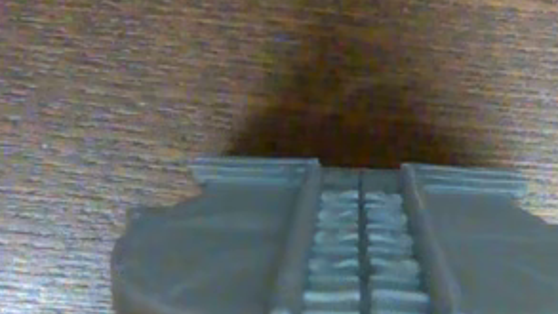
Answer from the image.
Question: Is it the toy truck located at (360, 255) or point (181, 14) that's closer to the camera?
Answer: The toy truck located at (360, 255)

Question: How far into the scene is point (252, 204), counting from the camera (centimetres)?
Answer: Approx. 8.5 cm

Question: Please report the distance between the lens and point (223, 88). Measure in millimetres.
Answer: Approx. 114 mm

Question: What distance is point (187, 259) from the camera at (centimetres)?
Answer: Approx. 7.2 cm

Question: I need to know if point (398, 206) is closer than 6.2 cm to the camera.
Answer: No

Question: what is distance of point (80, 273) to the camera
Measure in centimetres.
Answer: Approx. 12.7 cm

